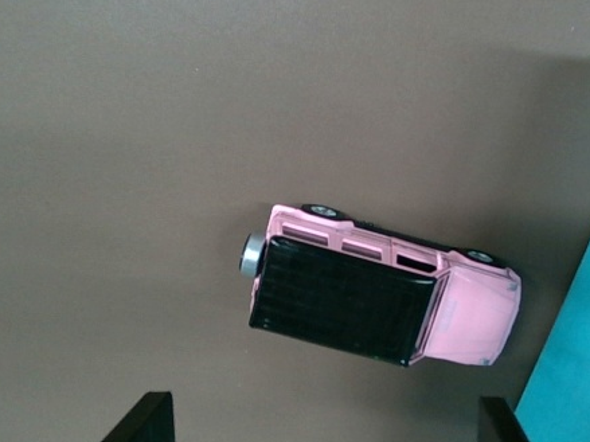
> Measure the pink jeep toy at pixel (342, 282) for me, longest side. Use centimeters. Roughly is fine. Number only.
12
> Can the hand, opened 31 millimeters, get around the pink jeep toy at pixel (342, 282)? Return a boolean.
False
